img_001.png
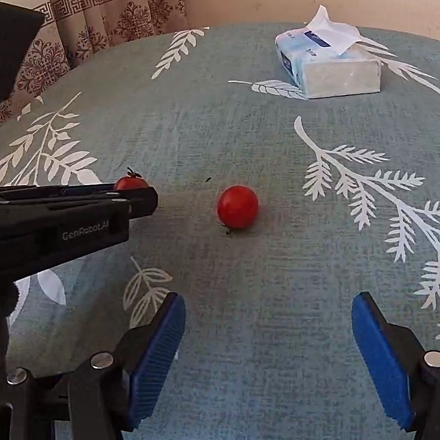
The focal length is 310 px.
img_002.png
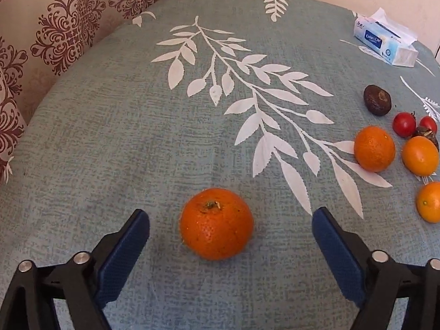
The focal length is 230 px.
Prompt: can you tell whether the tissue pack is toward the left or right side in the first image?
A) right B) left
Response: A)

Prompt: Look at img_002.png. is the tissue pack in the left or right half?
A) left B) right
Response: B)

